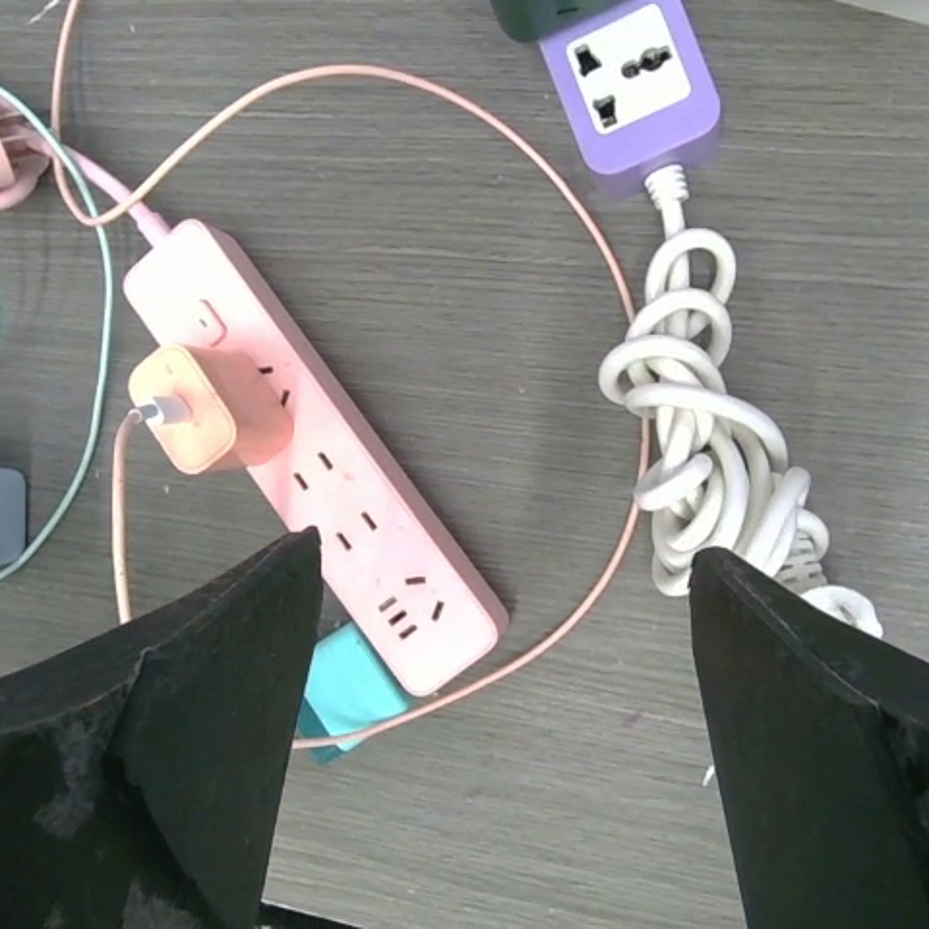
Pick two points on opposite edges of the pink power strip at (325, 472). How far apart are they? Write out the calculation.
True size ~ 20.1 cm
Opposite edges: (159, 244), (467, 666)
Apparent size = sqrt((467 - 159)**2 + (666 - 244)**2) = 522 px
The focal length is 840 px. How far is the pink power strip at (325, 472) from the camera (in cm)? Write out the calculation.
Depth = focal length * true size / apparent size = 840 * 20.1 / 522 = 32.3 cm
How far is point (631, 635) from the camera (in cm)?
32.3
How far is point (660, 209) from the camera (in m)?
0.31
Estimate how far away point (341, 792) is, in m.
0.35
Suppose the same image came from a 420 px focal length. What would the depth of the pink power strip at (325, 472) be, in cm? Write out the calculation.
Depth = focal length * true size / apparent size = 420 * 20.1 / 522 = 16.2 cm
